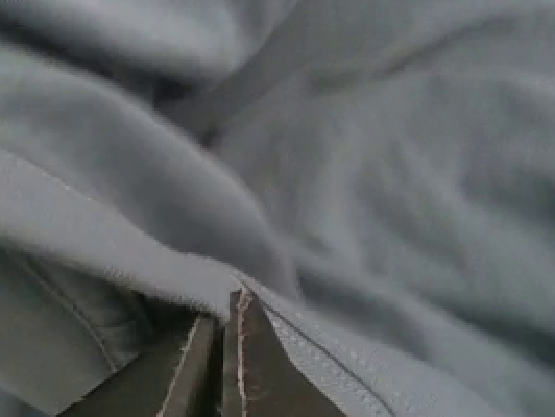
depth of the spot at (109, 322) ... 0.134 m.
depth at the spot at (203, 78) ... 0.221 m.
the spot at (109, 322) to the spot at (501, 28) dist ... 0.197 m.
